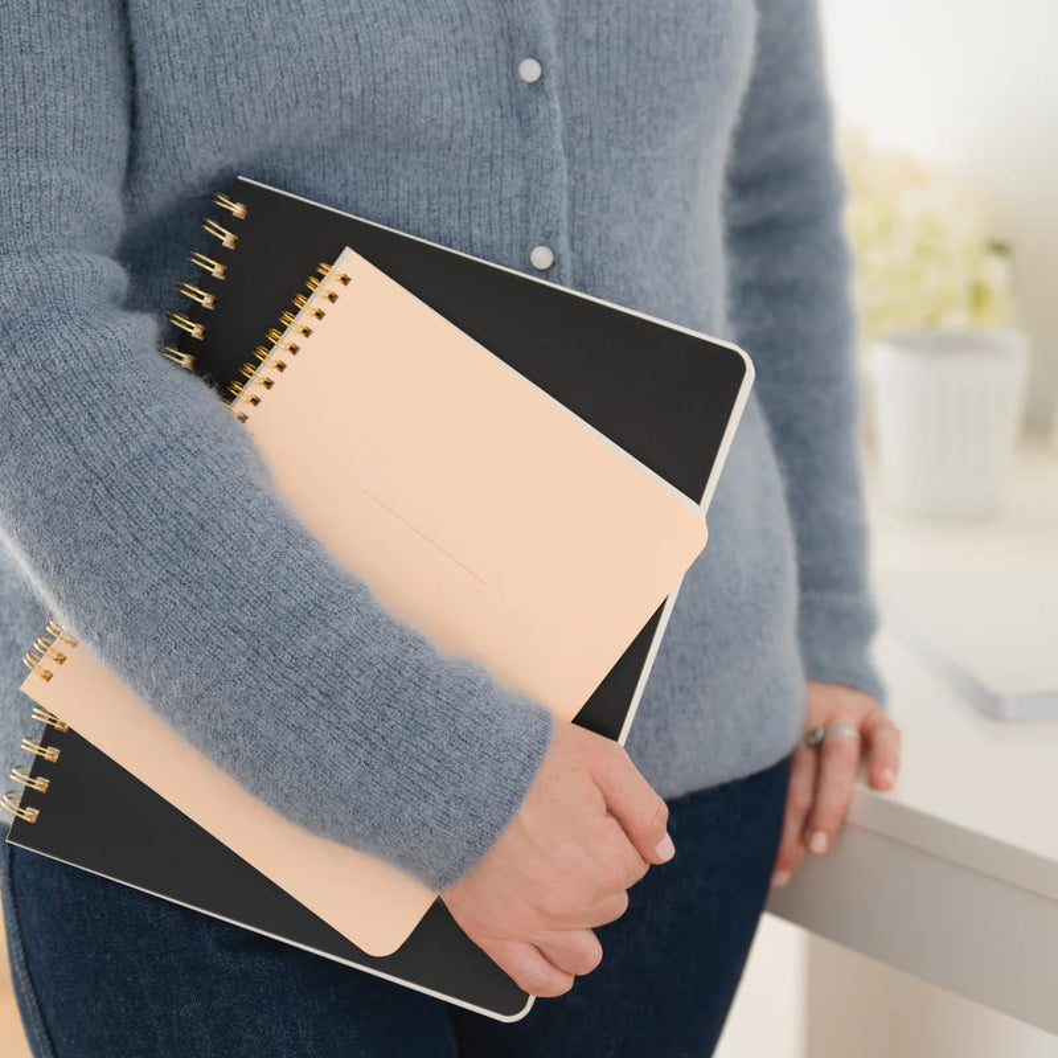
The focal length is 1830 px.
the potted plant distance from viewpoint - 125.2 centimeters
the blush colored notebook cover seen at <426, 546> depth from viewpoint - 63.4 centimeters
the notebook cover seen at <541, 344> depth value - 65.1 centimeters
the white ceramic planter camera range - 122.8 centimeters
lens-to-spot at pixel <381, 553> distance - 63.5 centimeters
